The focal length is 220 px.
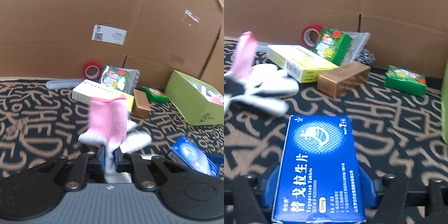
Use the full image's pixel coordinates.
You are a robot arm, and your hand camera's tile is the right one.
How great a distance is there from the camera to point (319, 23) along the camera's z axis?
0.38m

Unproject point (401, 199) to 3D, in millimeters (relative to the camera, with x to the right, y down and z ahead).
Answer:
(25, 33, 75)

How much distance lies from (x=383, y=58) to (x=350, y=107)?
150 millimetres

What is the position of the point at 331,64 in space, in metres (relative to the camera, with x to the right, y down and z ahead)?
(-0.006, -0.071, 0.318)

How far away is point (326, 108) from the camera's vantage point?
26.4 cm

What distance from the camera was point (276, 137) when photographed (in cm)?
21.3

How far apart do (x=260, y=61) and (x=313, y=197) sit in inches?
12.94

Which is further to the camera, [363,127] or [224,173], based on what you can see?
[363,127]

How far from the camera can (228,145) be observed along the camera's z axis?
7.59 inches

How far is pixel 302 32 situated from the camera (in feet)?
1.32

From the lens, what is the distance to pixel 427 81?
35.6 cm

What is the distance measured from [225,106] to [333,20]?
25.1 centimetres

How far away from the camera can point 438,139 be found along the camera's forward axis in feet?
0.79

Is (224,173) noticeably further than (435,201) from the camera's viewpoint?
Yes

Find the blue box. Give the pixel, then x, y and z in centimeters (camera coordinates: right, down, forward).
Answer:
(319, 167), at (-0.9, 3.0, 11.7)

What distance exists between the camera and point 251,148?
7.66 inches

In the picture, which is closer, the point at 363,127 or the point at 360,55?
the point at 363,127

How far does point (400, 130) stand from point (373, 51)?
0.594ft
